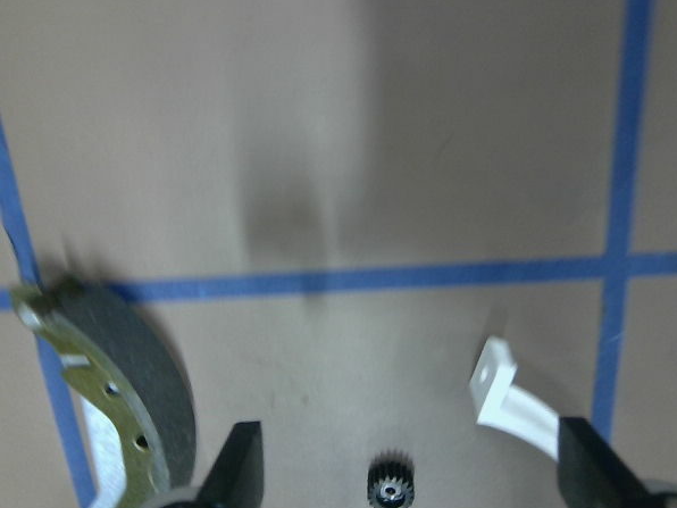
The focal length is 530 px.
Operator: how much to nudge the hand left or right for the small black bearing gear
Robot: left by 2 mm
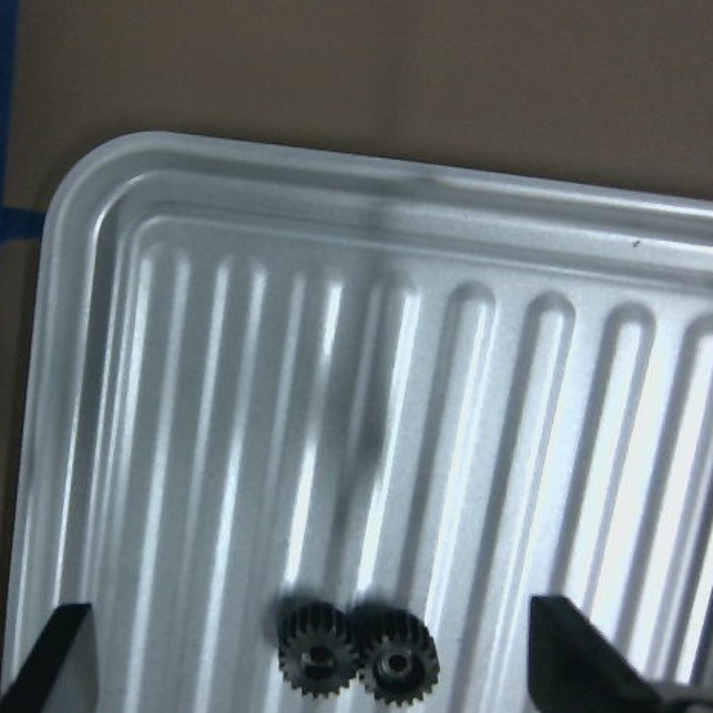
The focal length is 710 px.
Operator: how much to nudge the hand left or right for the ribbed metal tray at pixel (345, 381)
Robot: right by 12 mm
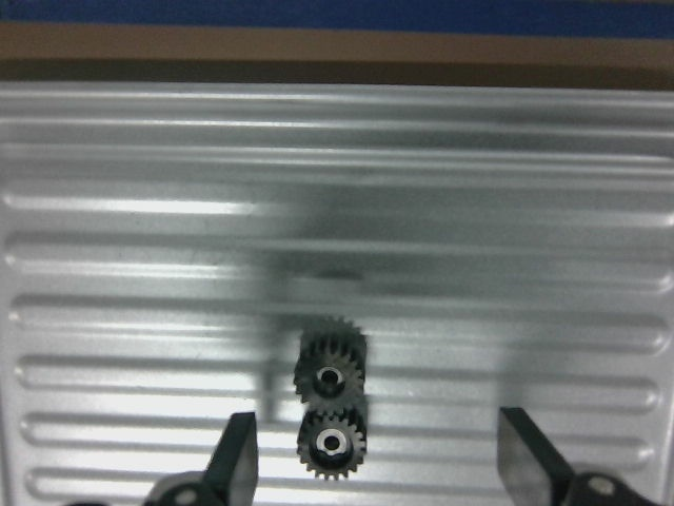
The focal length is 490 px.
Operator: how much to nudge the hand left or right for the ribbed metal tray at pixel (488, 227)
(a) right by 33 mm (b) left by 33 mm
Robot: a
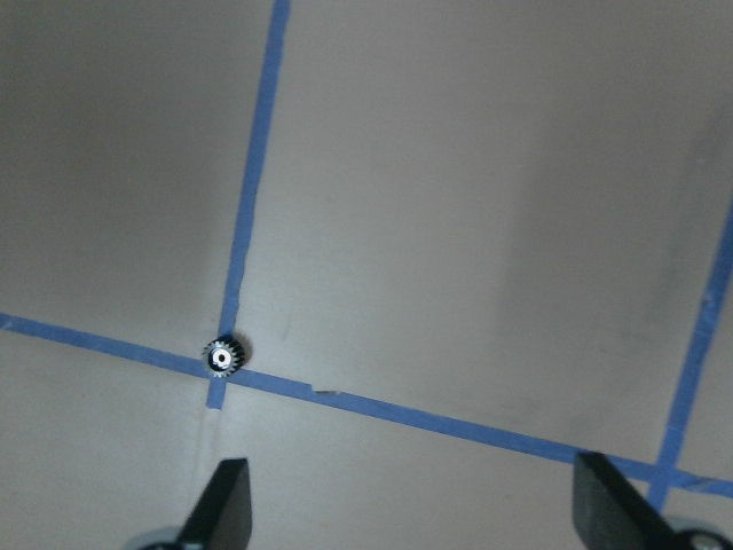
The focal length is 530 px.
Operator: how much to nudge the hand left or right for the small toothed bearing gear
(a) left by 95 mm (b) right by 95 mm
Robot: a
